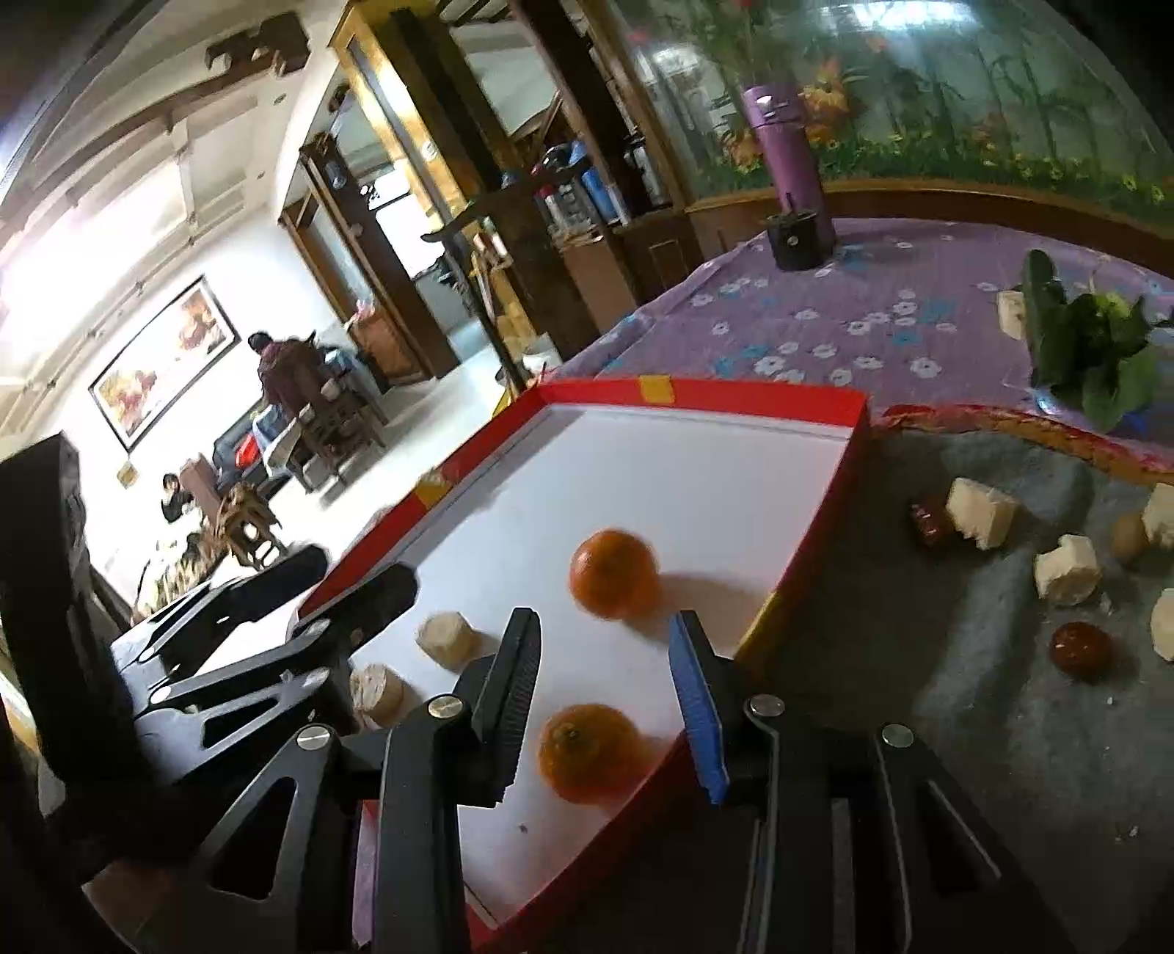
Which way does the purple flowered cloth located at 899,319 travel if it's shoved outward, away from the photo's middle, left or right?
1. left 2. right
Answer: 2. right
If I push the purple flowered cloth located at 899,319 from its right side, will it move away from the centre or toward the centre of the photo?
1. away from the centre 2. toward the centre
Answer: 2. toward the centre
